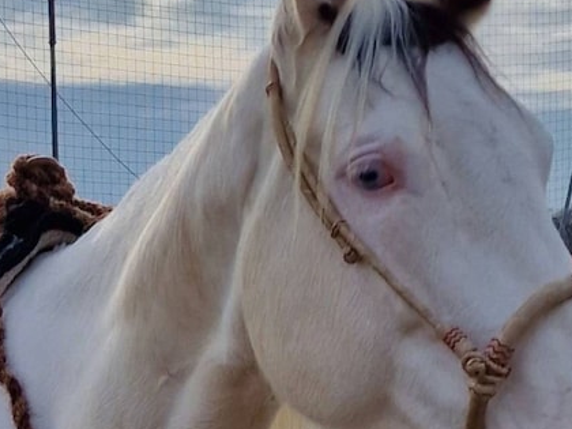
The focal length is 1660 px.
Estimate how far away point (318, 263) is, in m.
2.00
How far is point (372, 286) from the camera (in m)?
1.96
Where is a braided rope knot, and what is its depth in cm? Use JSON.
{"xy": [40, 180], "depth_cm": 265.8}
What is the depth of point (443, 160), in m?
1.92
